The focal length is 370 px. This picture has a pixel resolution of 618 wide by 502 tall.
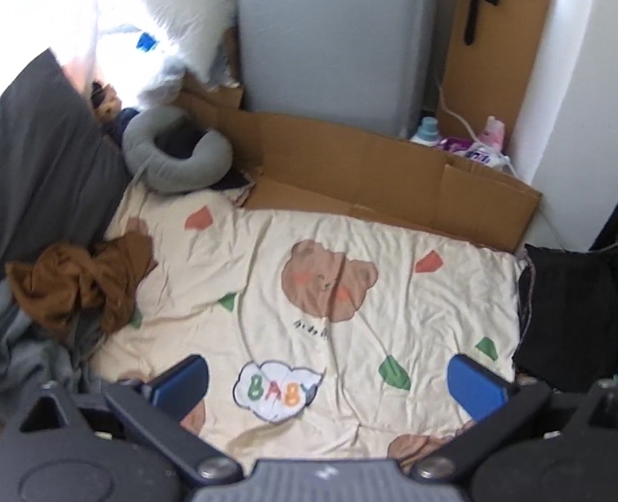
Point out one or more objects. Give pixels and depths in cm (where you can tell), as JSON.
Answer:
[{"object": "grey appliance", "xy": [330, 18], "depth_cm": 71.8}, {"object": "grey garment", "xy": [4, 349]}, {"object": "cream bear-print bed sheet", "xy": [380, 299], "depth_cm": 75.6}, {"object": "dark pillow", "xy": [20, 168], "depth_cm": 58.7}, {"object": "grey neck pillow", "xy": [170, 153], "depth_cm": 88.8}, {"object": "crumpled brown garment", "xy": [80, 283], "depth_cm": 61.6}]

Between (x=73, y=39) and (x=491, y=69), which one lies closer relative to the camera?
(x=73, y=39)

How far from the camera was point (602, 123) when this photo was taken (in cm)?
54.0

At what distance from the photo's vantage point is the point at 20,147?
0.584 metres

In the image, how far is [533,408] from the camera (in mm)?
70

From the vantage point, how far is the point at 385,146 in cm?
83.6

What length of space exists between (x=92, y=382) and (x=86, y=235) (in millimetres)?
366

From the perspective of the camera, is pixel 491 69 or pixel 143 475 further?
pixel 491 69

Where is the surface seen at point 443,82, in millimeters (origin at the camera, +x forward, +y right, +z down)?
(939, 388, -497)

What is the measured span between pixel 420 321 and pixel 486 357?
0.157 meters

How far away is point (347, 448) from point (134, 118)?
3.046 feet

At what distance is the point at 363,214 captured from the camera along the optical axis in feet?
3.174

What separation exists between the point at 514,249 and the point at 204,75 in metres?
0.920

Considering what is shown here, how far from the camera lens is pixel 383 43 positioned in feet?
2.359

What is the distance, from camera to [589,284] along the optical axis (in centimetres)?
64.7

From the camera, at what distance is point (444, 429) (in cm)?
55.5

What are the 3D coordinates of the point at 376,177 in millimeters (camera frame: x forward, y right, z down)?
(906, 171, -188)
